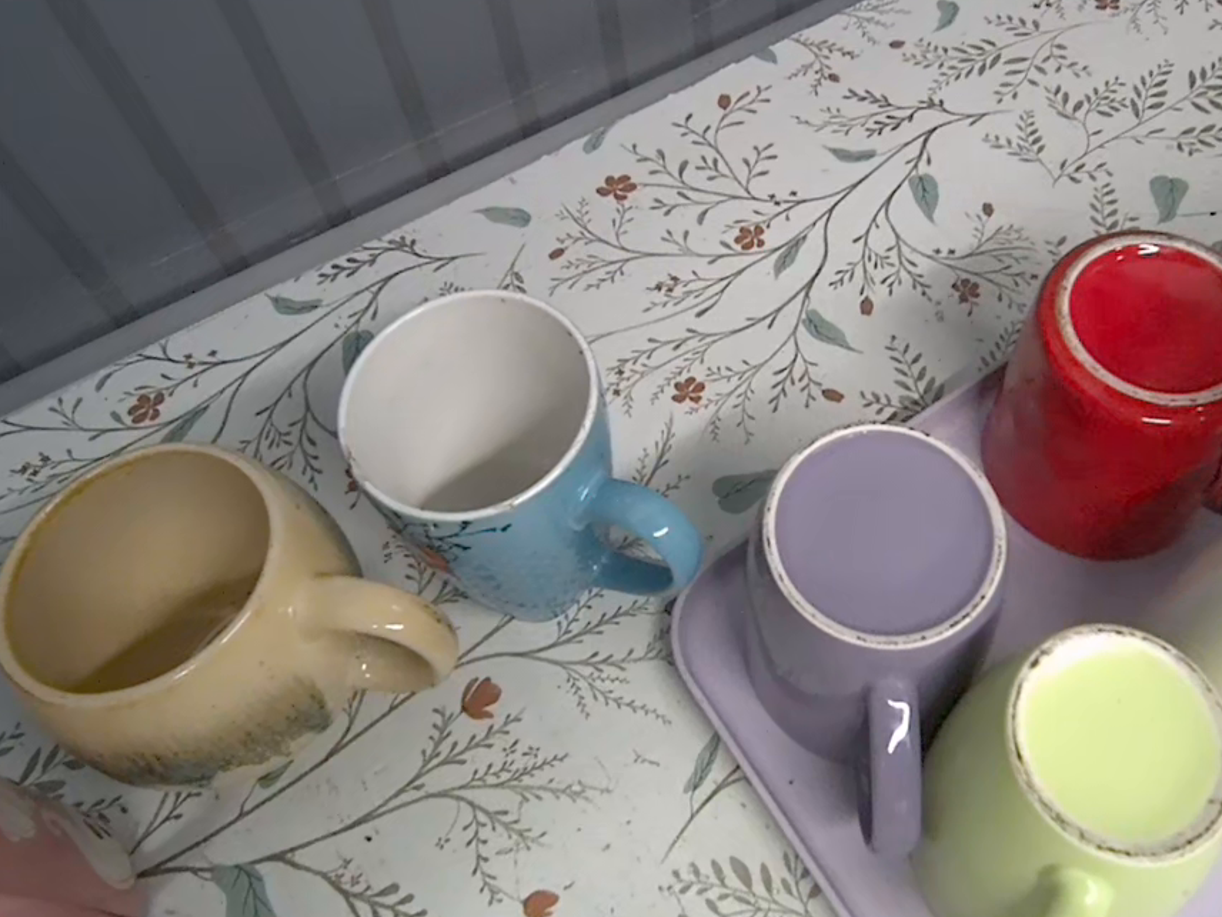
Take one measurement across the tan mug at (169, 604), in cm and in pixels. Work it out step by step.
Physical size ≈ 10.8 cm
Endpoints: (54, 498), (309, 733)
Apparent size = √((309 - 54)² + (733 - 498)²) = 347 px
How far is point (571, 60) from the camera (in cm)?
52.4
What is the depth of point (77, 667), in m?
0.33
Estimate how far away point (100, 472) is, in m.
0.31
